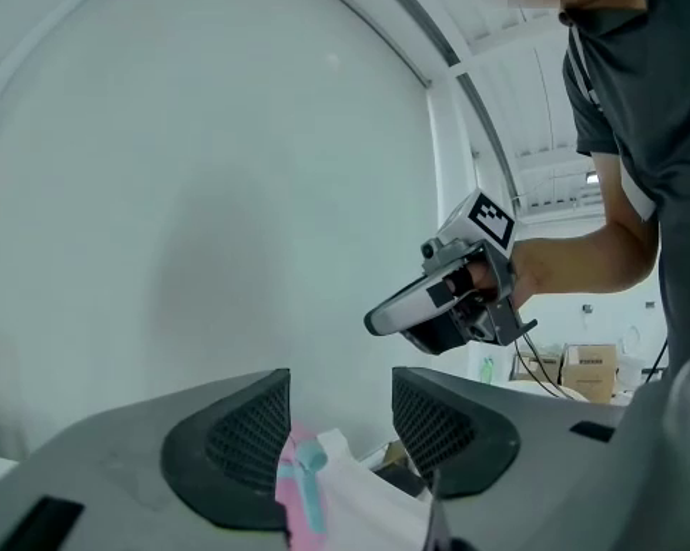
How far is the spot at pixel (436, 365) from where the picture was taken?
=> 956 mm
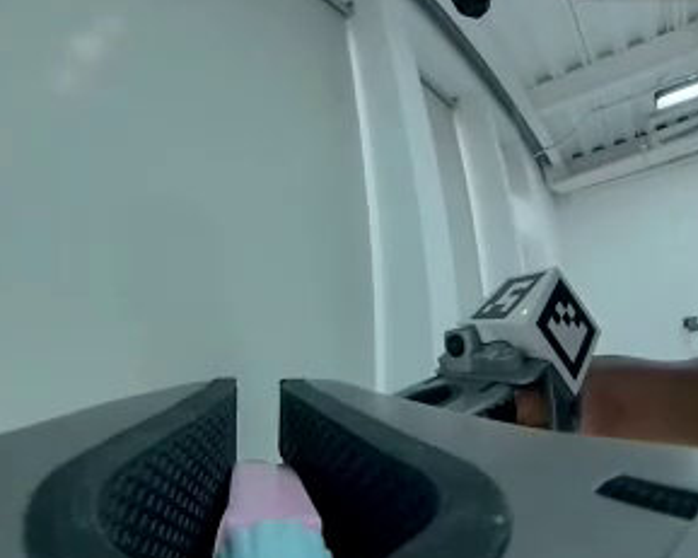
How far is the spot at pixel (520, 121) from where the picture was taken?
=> 2954 mm
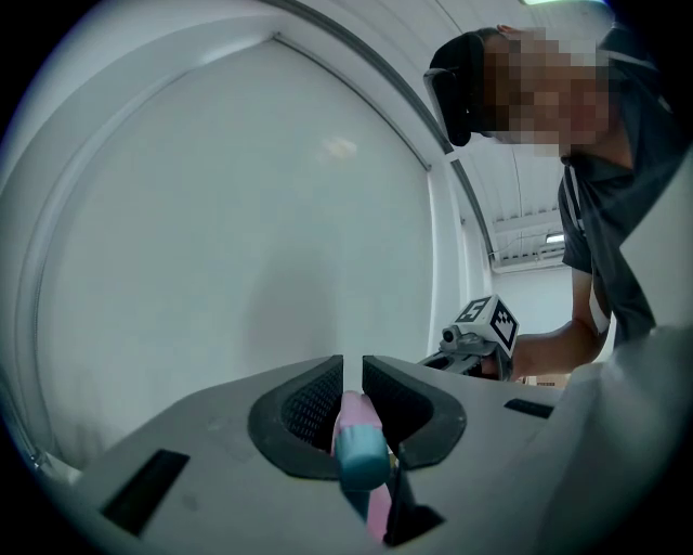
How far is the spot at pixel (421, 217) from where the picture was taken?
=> 984 mm
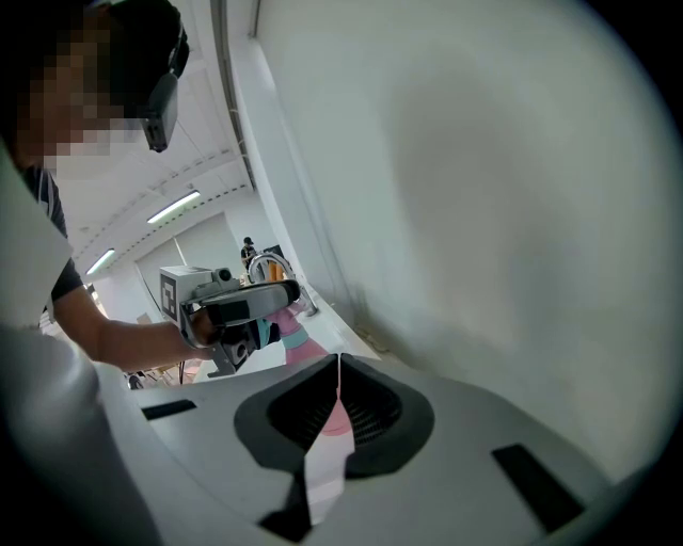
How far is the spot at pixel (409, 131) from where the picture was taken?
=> 211 mm
